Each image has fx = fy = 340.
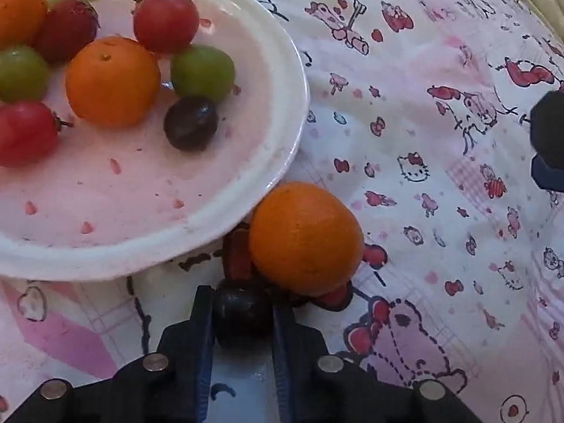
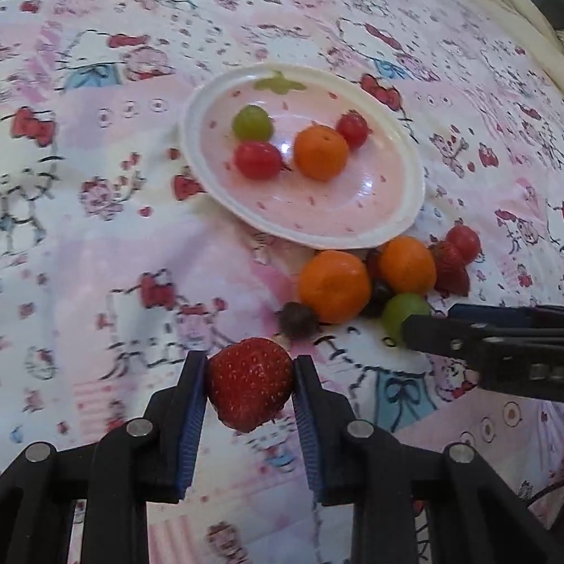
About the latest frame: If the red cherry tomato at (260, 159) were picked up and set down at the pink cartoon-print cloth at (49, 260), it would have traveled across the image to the left.
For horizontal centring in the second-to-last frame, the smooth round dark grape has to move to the right.
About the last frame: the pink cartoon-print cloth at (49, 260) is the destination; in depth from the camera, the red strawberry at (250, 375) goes farther
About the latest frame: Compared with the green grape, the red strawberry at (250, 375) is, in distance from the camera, closer.
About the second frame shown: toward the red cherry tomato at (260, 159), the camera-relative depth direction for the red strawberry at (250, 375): farther
